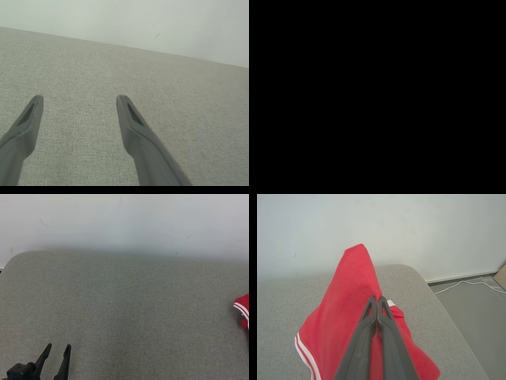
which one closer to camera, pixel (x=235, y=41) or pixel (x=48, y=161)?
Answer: Pixel (x=48, y=161)
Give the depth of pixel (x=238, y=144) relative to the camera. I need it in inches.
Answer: 12.3 inches
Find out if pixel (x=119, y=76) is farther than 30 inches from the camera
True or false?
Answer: False
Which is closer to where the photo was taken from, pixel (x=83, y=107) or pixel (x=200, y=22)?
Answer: Pixel (x=83, y=107)
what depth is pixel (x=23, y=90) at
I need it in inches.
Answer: 9.2 inches
